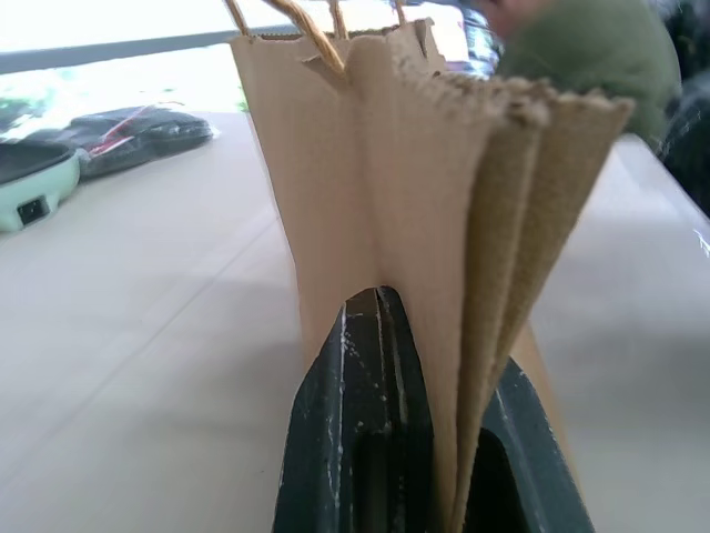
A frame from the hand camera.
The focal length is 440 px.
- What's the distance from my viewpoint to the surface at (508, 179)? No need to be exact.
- Around 0.05 metres.
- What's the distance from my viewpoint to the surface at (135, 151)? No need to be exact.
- Around 0.51 metres.
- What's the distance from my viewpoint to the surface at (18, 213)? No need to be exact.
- Around 0.38 metres.
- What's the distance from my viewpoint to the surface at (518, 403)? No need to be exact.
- Around 0.06 metres.
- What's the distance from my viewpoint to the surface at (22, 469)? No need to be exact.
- Around 0.18 metres.
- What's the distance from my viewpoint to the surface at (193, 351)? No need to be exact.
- Around 0.25 metres.
